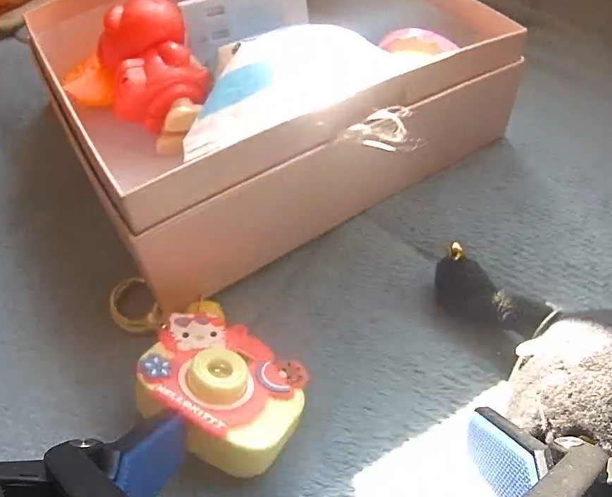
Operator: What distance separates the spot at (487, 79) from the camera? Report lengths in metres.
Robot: About 0.222 m.
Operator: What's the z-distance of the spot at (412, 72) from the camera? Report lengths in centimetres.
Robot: About 19.2 cm.
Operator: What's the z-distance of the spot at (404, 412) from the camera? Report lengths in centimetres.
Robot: About 17.8 cm.
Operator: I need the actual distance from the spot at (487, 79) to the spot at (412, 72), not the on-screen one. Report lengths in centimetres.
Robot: About 5.2 cm.
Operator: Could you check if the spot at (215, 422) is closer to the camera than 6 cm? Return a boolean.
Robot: False
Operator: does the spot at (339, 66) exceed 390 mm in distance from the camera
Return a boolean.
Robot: False
